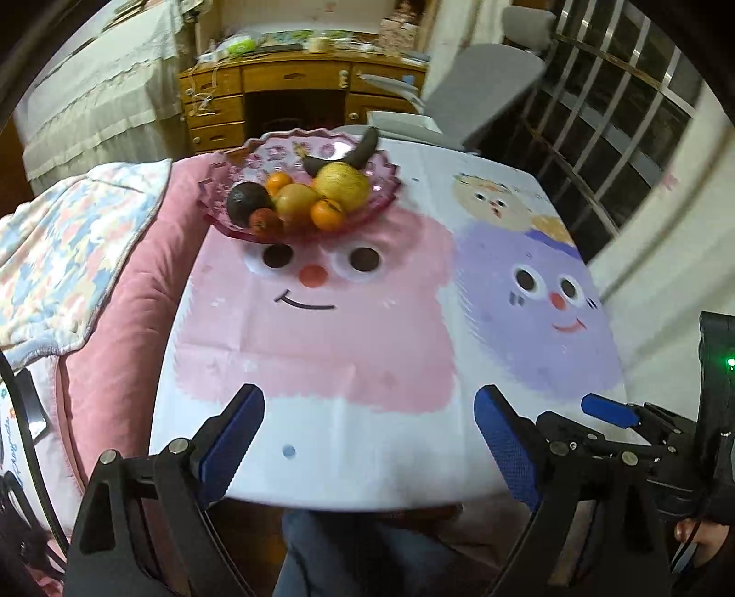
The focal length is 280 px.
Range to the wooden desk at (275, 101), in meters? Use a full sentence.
In this image, the depth of the wooden desk at (275, 101) is roughly 1.24 m.

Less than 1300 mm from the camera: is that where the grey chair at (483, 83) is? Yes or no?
yes

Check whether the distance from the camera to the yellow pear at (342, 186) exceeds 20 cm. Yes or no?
yes

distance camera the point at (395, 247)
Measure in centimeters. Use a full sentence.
The point at (395, 247) lies at roughly 37 cm from the camera.

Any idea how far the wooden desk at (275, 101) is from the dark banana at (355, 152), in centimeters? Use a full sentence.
Measured point to point, the wooden desk at (275, 101) and the dark banana at (355, 152) are 140 cm apart.

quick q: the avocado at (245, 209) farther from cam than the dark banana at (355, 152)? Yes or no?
no

